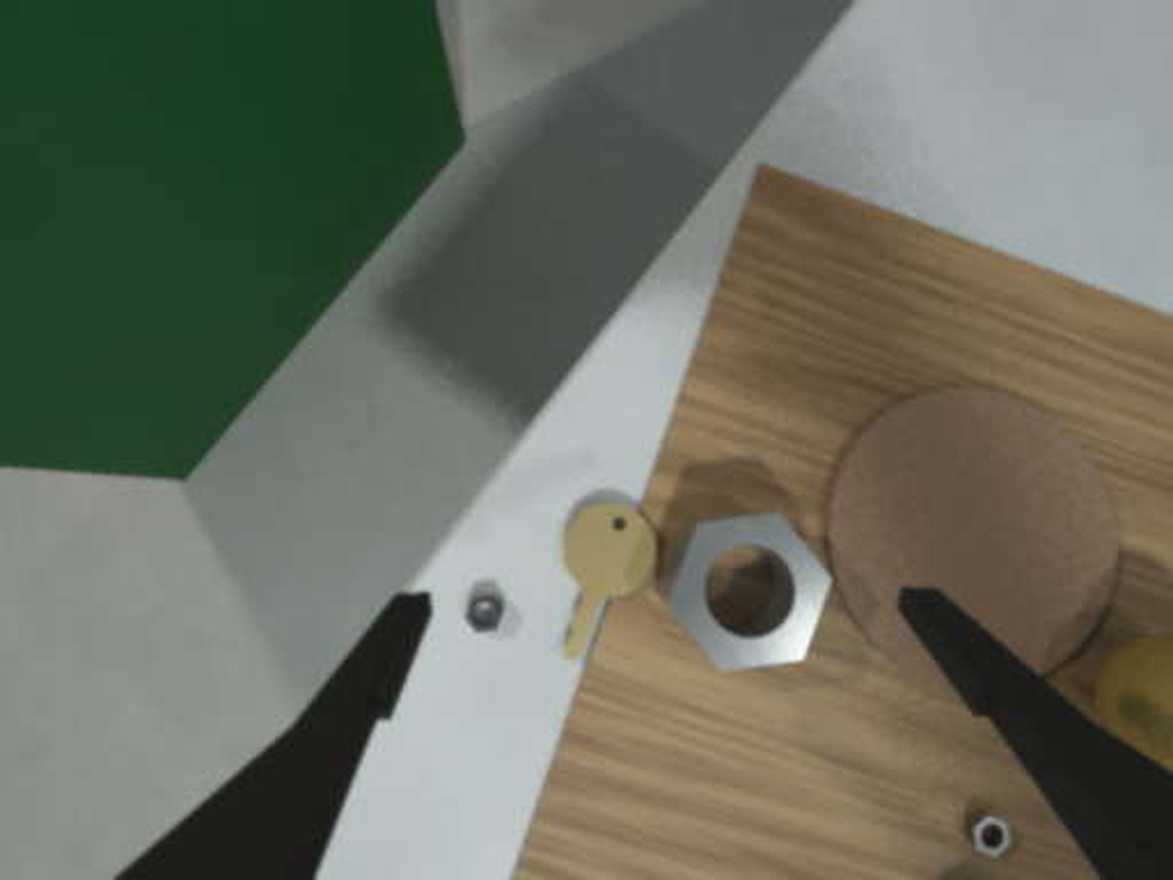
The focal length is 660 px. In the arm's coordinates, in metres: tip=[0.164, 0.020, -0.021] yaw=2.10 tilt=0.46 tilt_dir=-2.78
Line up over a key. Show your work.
Key: at (603, 562)
Where the gripper would land: (615, 561)
Gap right in the picture ~ -0.003 m
Gap up in the picture ~ 0.001 m
Picture right, in the arm's axes = (cos(yaw), sin(yaw)) = (cos(2.10), sin(2.10)) = (-0.505, 0.863)
Picture up, in the arm's axes = (-sin(yaw), cos(yaw)) = (-0.863, -0.505)
Move = gap right * picture right + gap up * picture up = -0.003 * (-0.505, 0.863) + 0.001 * (-0.863, -0.505) = (0.001, -0.003) m
Goal = tip + move = (0.164, 0.020) + (0.001, -0.003) = (0.165, 0.017) m
Length of the move = sqrt(0.001**2 + (-0.003)**2) = 0.003 m
Lined up before moving (within 0.02 m)? 0.003 < 0.02, so yes
